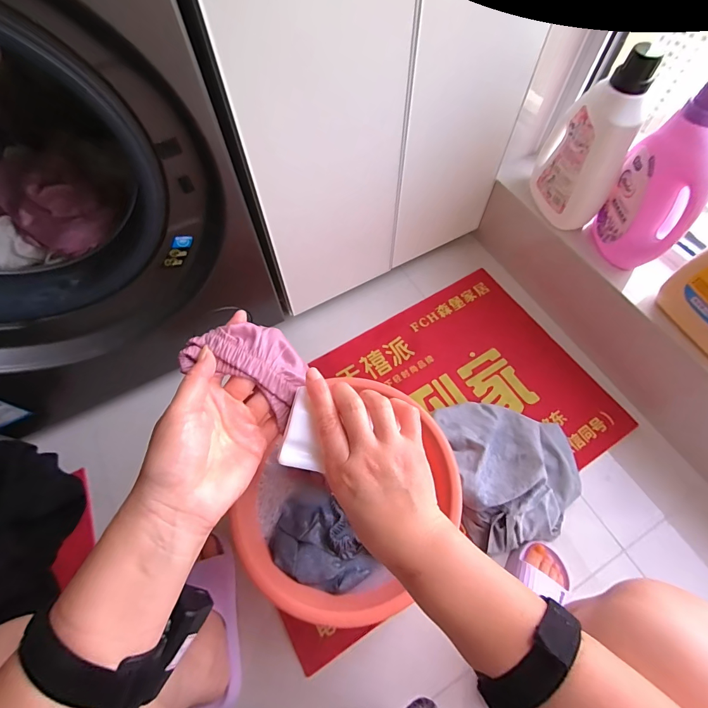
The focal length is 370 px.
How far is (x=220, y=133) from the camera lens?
46.4cm

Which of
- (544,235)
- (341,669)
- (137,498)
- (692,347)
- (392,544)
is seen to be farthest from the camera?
(544,235)

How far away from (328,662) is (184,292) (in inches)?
26.31

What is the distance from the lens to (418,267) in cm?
94.4

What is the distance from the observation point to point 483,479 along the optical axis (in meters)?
0.66

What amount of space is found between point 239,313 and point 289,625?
58.8 cm

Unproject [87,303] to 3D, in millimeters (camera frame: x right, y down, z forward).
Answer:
(-442, -83, 606)

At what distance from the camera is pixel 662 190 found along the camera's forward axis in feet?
2.02

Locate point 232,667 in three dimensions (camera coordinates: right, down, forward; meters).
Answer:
(-0.195, 0.503, 0.588)

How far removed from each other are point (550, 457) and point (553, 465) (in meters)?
0.01

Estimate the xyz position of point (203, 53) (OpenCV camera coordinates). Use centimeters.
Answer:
(-16.2, -32.4, 39.5)

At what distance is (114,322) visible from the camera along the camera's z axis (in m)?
0.67

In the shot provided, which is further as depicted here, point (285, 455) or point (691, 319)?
point (691, 319)

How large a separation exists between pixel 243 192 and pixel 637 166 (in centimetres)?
67.4

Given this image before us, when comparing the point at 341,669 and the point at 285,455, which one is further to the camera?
the point at 341,669

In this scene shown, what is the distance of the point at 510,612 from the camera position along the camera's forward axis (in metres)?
0.24

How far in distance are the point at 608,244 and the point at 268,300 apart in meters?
0.70

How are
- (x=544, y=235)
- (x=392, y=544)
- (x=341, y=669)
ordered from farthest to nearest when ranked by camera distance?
(x=544, y=235) > (x=341, y=669) > (x=392, y=544)

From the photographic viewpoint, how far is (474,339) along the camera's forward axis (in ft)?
2.86

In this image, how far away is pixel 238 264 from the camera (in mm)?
642

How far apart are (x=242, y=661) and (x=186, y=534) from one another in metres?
0.53

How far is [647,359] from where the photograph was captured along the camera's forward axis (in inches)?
31.08

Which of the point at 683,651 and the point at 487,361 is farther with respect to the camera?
the point at 487,361
